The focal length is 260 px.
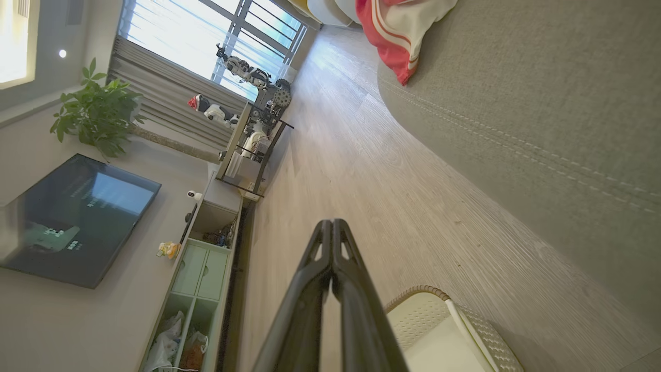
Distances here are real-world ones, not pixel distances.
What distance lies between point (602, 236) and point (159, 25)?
13.981 feet

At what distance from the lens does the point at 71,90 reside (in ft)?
10.120

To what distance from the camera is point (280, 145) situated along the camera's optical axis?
8.862 ft

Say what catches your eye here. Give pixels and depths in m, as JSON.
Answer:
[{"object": "dark television", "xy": [72, 216], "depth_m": 1.949}, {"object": "green cabinet", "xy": [201, 274], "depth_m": 1.702}, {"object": "leafy plant", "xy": [92, 103], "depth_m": 2.741}]

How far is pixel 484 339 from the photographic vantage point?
0.375 metres

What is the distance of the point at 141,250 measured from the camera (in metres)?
2.035

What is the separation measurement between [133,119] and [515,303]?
383.7cm

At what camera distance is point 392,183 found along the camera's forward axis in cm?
85.8

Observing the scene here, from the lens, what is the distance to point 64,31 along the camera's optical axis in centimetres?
265.6

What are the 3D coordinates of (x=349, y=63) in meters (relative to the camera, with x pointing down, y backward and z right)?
(-0.818, -1.720, 0.131)

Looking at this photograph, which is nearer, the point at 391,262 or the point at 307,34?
the point at 391,262

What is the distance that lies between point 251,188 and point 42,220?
4.992 ft

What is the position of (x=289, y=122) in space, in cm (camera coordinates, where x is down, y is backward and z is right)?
(-67.6, -273.4, -42.9)

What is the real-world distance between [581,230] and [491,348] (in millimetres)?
301

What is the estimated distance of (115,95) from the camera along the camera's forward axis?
285.2cm

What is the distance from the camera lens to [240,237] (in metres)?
2.657

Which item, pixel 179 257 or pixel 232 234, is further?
pixel 232 234

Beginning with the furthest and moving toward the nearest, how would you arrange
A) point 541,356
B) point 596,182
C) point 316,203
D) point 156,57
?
point 156,57
point 316,203
point 541,356
point 596,182
